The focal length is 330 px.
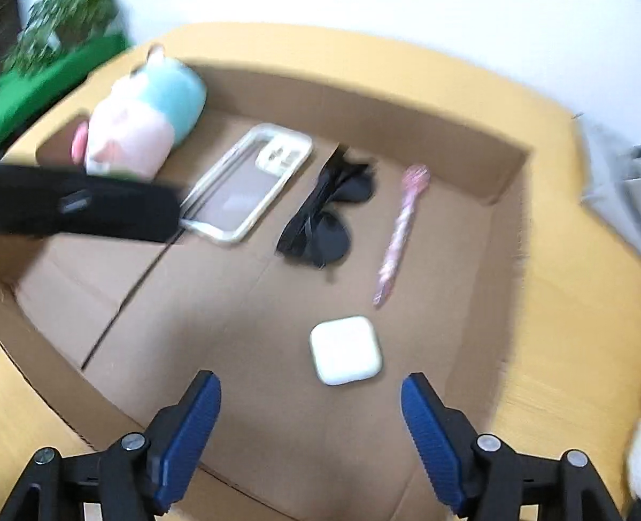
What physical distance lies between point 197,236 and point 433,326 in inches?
8.98

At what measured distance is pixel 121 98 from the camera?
26.4 centimetres

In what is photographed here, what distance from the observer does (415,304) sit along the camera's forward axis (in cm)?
26.7

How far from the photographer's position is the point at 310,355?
0.243 metres

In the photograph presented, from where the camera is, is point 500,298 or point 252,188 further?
point 252,188

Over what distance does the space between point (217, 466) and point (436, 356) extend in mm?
188

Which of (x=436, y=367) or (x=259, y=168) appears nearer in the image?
(x=436, y=367)

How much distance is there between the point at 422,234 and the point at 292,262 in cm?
12.7

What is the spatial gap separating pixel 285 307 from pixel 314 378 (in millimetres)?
63

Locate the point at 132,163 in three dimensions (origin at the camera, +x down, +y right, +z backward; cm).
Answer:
(-10.0, -18.7, -28.0)

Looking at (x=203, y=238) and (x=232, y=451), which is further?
(x=203, y=238)

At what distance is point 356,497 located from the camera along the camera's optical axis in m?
0.185

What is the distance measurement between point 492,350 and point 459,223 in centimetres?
16.5

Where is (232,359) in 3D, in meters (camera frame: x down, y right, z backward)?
(0.075, -0.067, -0.238)

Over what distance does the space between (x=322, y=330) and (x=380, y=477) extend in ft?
0.387

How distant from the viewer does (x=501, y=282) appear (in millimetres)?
221

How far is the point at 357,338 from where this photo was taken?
0.231 m

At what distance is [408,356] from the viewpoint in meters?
0.243

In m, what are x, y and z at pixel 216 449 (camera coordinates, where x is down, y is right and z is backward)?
(0.136, -0.075, -0.201)

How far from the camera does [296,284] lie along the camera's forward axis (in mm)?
273

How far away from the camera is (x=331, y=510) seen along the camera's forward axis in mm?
179
